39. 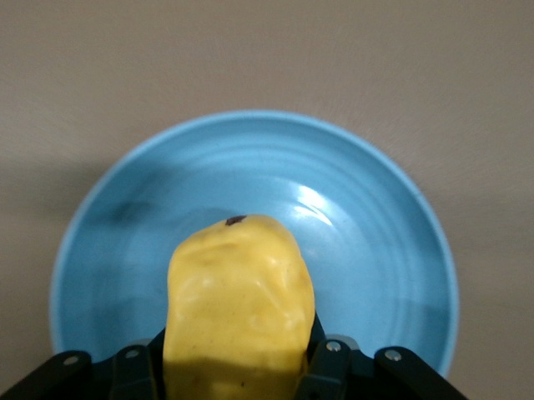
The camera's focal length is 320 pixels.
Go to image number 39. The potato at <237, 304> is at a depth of 10.6 centimeters.
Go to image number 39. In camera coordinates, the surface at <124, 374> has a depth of 9.8 centimeters.
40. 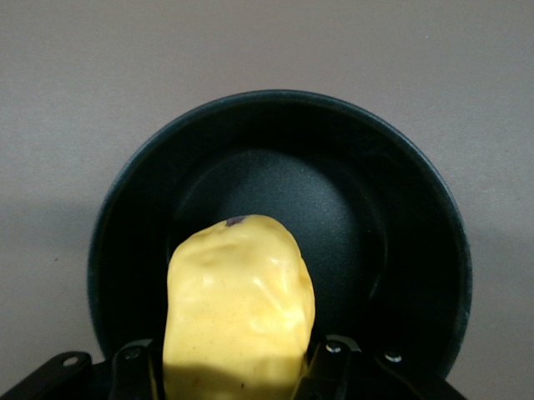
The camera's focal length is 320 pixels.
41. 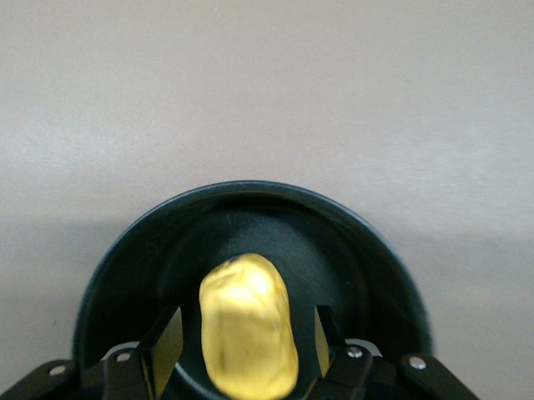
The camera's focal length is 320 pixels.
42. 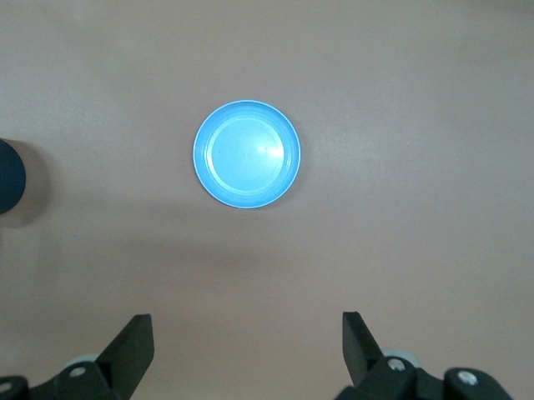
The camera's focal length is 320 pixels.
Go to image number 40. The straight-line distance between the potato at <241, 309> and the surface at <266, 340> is 1.3 centimeters.
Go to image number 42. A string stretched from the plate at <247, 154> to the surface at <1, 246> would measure 52.7 centimeters.
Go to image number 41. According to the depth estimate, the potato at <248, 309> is 18.8 centimeters from the camera.
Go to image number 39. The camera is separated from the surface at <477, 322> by 18.4 centimeters.
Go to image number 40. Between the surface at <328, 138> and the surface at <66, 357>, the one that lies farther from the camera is the surface at <328, 138>.
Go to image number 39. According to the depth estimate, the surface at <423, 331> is 16.7 centimeters from the camera.
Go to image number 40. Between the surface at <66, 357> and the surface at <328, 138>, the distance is 15.8 centimeters.
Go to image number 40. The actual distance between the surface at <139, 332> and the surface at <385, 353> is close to 13.4 centimeters.
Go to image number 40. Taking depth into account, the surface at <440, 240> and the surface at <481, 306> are 10.9 centimeters apart.
